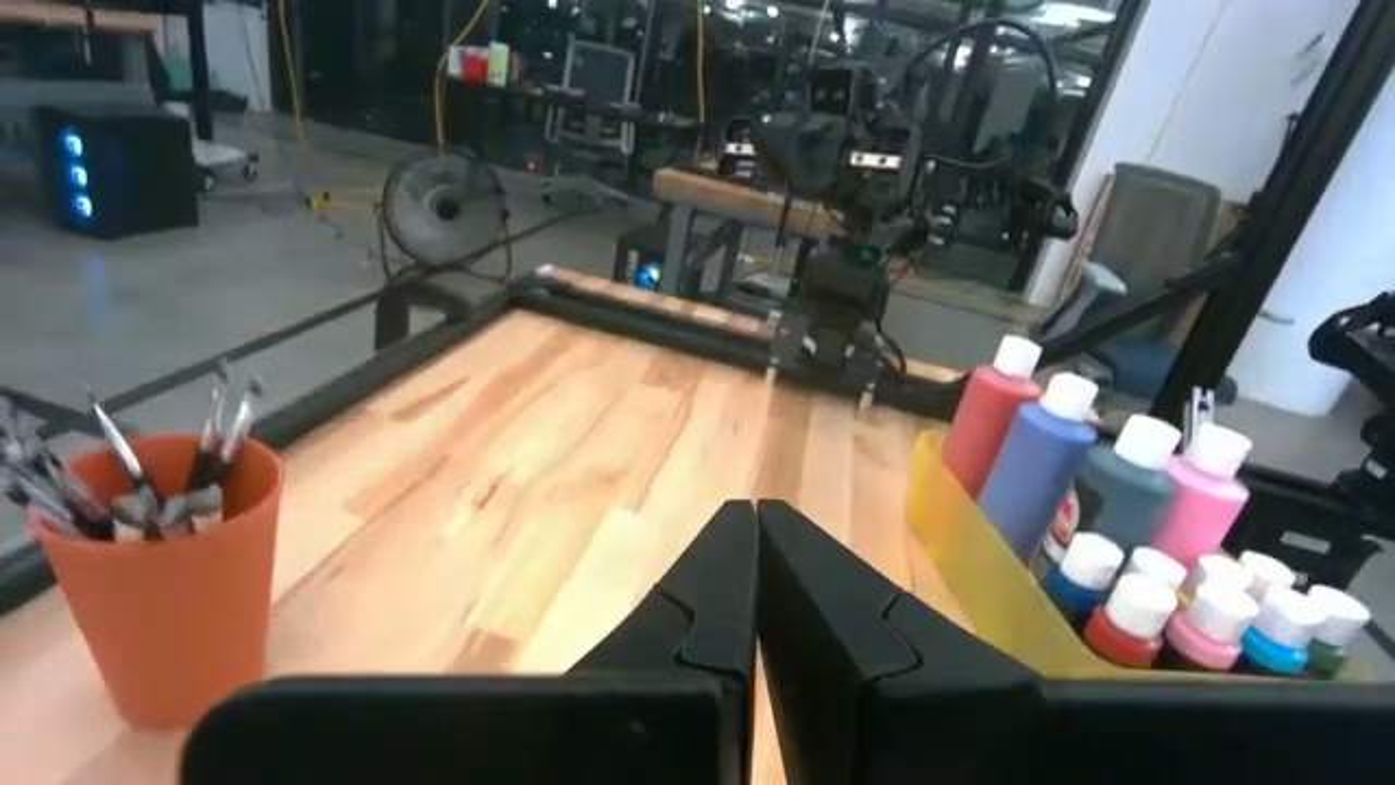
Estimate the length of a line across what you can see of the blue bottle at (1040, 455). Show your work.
Actual size ≈ 11.1 cm
Edges: (1000, 531), (1082, 380)
Size in the image = √((1082 − 1000)² + (531 − 380)²) = 172 px
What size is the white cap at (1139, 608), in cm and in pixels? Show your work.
Actual size ≈ 3.1 cm
Edges: (1127, 634), (1153, 581)
Size in the image = √((1153 − 1127)² + (634 − 581)²) = 59 px
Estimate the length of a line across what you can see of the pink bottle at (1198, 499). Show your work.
Actual size ≈ 8.0 cm
Edges: (1168, 552), (1236, 433)
Size in the image = √((1236 − 1168)² + (552 − 433)²) = 137 px
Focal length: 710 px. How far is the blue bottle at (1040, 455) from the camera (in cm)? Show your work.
Depth = focal length × actual size / size in the image = 710 × 11.1 / 172 = 45.8 cm
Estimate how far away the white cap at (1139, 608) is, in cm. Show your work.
Depth = focal length × actual size / size in the image = 710 × 3.1 / 59 = 37.3 cm
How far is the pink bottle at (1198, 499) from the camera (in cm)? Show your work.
Depth = focal length × actual size / size in the image = 710 × 8.0 / 137 = 41.5 cm
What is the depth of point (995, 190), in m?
2.160
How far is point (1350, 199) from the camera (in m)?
3.408
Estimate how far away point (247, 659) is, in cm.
30.8
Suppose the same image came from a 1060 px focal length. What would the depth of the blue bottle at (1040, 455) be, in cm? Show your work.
Depth = focal length × actual size / size in the image = 1060 × 11.1 / 172 = 68.4 cm
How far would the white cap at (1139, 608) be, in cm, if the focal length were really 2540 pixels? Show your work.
Depth = focal length × actual size / size in the image = 2540 × 3.1 / 59 = 133.5 cm
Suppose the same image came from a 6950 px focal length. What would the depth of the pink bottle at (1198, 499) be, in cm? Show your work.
Depth = focal length × actual size / size in the image = 6950 × 8.0 / 137 = 405.8 cm
